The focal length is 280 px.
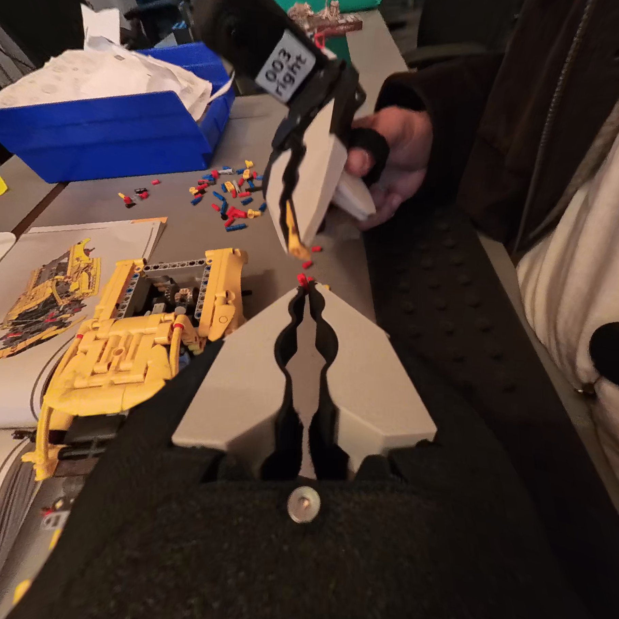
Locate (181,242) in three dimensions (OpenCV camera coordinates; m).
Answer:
(-0.151, -0.079, 0.326)

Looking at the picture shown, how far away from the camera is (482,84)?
0.779 feet

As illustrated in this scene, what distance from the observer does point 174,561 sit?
0.04 meters

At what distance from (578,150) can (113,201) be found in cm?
49.8

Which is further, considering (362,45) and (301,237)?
(362,45)

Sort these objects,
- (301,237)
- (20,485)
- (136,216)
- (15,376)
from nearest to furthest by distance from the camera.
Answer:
(301,237)
(20,485)
(15,376)
(136,216)

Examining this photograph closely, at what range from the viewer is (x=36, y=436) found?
0.524ft

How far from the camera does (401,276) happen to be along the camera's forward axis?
0.24 m

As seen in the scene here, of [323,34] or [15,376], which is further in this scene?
[323,34]

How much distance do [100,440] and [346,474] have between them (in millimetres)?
148

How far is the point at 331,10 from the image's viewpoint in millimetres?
897

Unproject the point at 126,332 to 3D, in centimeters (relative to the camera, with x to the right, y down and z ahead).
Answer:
(-11.6, 1.4, 17.4)

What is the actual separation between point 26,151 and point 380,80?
621 millimetres

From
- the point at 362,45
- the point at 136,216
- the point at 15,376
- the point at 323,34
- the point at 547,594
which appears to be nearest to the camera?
the point at 547,594

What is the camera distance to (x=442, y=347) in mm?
195

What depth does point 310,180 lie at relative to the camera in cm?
15.3

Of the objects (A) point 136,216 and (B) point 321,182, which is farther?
(A) point 136,216

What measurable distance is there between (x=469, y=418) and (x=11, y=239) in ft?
1.72

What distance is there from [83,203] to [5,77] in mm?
4705

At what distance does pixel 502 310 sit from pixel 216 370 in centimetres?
20.9

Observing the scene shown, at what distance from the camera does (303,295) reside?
0.13 meters

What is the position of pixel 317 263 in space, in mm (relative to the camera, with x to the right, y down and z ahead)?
(8, -48, 285)

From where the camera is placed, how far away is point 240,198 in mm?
367
